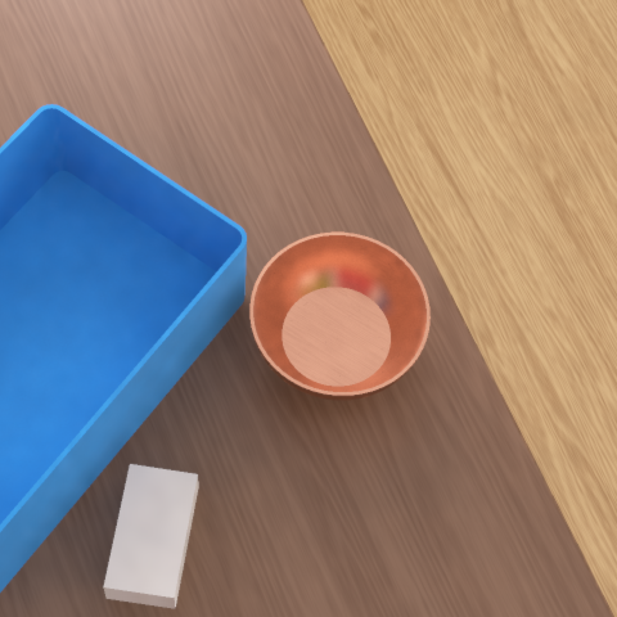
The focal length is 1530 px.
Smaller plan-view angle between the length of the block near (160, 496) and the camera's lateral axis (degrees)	81 deg
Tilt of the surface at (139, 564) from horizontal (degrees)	0 deg
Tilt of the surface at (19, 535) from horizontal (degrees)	90 deg
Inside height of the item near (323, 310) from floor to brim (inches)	1.2 in
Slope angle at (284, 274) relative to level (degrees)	62 deg
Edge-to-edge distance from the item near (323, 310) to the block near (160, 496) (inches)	2.5 in
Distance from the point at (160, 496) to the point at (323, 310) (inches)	5.5 in
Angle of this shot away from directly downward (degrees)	26 deg
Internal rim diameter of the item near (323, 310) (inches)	3.5 in
